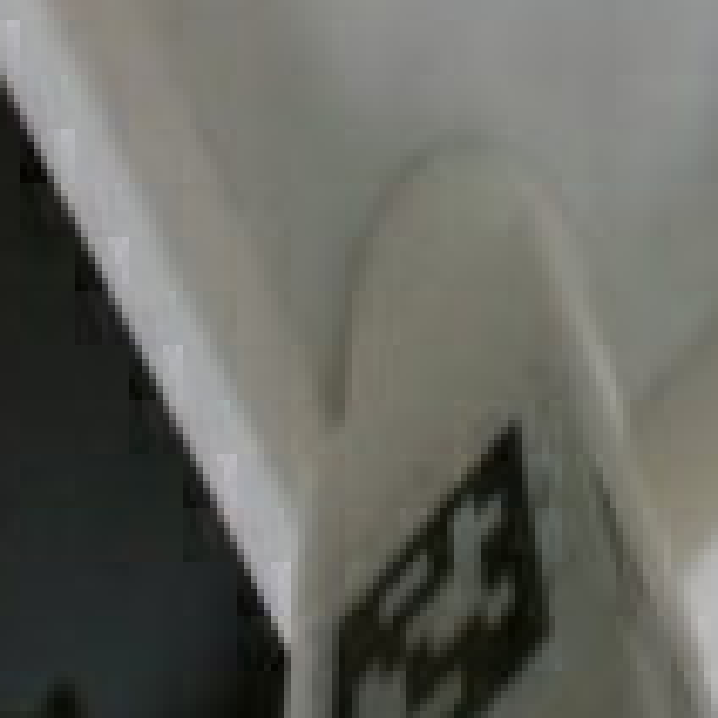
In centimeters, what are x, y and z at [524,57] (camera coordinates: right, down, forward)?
(2.2, -2.2, 13.8)

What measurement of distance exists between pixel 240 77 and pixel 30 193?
0.099 ft

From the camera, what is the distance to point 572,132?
0.140 m

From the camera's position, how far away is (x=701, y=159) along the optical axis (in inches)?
5.52

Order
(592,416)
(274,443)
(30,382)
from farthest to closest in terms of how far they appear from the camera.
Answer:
(30,382), (274,443), (592,416)

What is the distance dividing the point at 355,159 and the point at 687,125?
0.045m

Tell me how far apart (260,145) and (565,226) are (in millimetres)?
41

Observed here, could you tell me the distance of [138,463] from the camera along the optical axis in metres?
0.156

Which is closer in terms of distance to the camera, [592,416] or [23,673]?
[592,416]

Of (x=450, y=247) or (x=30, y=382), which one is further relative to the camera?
(x=30, y=382)

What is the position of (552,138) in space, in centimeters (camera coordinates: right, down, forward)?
(2.6, -1.6, 14.0)

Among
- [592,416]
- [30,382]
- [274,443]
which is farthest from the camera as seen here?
[30,382]

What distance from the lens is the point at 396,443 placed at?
109mm

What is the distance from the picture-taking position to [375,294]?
134mm

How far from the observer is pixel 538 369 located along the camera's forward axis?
9.7cm

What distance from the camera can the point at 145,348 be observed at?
120 millimetres

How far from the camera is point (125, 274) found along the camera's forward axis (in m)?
0.118

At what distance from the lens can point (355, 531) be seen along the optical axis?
10.6 centimetres

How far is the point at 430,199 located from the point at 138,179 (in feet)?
0.123

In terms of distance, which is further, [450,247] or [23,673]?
[23,673]

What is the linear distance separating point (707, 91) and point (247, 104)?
0.061 m

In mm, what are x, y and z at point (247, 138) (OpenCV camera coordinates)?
(-15, -16, 142)
